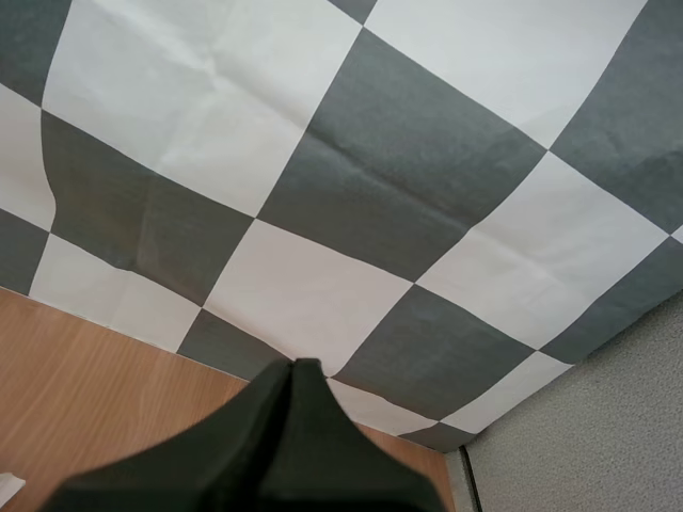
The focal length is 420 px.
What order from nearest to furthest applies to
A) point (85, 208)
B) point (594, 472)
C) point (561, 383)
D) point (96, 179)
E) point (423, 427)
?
point (96, 179)
point (85, 208)
point (594, 472)
point (561, 383)
point (423, 427)

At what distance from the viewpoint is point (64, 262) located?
399mm

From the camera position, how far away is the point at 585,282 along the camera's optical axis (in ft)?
1.23

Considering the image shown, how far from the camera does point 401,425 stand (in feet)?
1.73

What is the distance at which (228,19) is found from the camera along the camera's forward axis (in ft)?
0.85

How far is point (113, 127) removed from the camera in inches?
11.20

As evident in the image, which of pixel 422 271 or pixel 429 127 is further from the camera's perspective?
pixel 422 271

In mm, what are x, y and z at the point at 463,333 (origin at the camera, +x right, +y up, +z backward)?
(119, -73, -412)

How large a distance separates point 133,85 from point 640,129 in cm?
35.4

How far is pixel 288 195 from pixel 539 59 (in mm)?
197

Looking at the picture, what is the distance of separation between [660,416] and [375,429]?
1.025ft

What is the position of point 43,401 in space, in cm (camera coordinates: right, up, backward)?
(-26.7, -12.6, -36.4)

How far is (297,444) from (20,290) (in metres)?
0.47

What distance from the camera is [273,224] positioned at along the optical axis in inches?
13.02

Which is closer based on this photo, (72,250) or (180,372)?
(72,250)

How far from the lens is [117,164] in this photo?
0.30 metres

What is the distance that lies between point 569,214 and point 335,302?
0.21 meters

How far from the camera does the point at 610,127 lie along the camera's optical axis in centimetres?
29.3

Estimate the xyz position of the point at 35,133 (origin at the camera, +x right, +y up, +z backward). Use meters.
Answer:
(-0.223, 0.092, -0.297)

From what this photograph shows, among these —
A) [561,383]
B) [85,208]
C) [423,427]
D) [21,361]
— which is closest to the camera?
[85,208]

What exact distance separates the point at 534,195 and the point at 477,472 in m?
0.39

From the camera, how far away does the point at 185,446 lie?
6.4 cm
